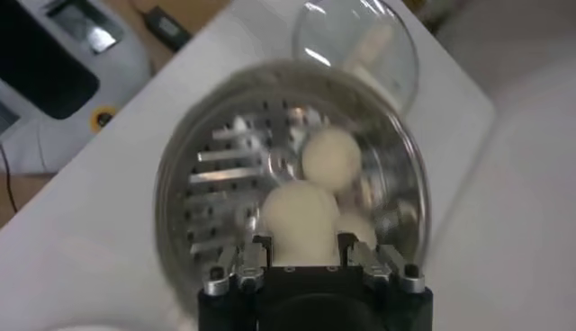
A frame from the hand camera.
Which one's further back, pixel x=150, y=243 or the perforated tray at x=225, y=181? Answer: pixel x=150, y=243
